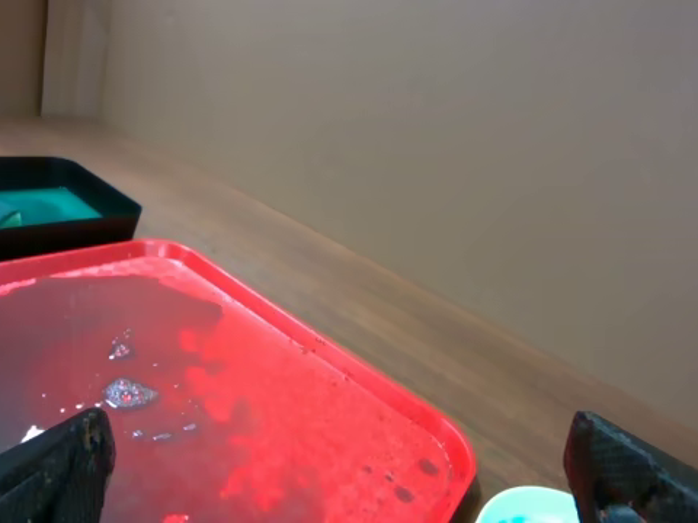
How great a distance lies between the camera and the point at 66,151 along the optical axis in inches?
29.15

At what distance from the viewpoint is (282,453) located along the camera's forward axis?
0.33 m

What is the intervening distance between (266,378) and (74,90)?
83.6 centimetres

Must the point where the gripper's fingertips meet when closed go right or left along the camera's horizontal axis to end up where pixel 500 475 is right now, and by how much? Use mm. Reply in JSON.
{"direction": "right", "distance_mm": 123}

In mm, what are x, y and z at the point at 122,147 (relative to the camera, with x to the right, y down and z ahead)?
(-408, -206, 840)

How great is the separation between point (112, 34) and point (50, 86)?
0.516 ft

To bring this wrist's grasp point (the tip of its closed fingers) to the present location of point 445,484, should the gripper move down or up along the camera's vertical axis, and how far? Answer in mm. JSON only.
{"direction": "down", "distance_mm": 128}

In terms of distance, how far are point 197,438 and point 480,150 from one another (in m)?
0.47

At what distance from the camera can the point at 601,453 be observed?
8.4 centimetres

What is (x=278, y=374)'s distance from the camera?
40.2 centimetres

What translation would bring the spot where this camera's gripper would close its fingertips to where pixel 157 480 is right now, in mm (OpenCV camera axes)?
(-113, 97, 185)

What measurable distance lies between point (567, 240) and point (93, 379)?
51.2cm

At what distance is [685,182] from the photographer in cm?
49.4

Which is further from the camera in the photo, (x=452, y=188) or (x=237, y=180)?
(x=237, y=180)

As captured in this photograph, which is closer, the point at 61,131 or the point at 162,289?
the point at 162,289

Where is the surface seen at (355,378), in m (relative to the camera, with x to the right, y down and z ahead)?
(0.006, 0.105, 0.423)

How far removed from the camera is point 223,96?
0.79 m

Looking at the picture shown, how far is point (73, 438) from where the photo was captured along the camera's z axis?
80 millimetres

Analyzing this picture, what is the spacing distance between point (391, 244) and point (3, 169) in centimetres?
49.7

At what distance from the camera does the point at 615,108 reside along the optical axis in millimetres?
513

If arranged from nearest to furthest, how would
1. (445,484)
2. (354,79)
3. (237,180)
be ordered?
(445,484)
(354,79)
(237,180)

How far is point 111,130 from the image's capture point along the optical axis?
0.92m

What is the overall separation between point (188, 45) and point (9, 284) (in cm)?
56.9

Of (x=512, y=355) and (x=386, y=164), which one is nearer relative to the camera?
(x=512, y=355)

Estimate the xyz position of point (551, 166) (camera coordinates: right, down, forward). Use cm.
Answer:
(23.9, -11.2, 55.7)

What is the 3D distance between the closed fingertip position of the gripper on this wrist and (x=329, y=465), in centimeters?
25.9

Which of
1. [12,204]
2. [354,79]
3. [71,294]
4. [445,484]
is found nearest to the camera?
[445,484]
